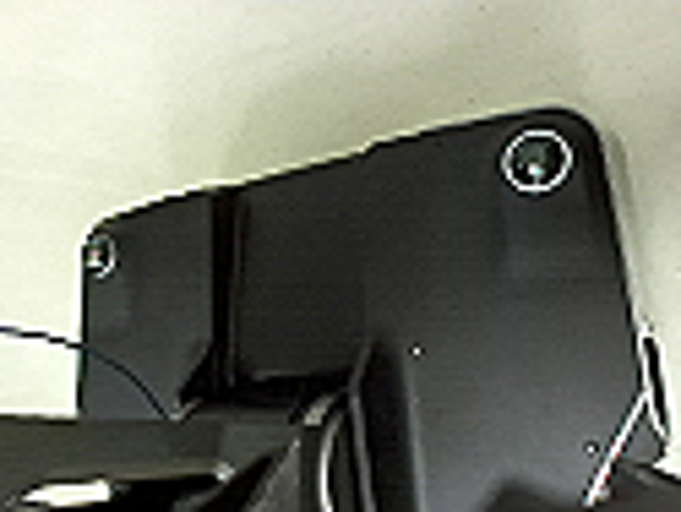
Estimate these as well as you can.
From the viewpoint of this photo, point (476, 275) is 41.9 centimeters away.
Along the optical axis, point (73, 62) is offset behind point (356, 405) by 69.9 centimeters.
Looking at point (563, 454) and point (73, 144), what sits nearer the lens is point (563, 454).
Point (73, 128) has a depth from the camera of 110.1 centimeters.
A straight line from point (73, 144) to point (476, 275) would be 100.2 centimeters long.
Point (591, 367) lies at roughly 37.3 centimeters from the camera.
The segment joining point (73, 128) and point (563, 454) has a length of 112.8 centimeters.
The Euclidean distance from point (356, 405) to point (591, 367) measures 18.9 centimeters.
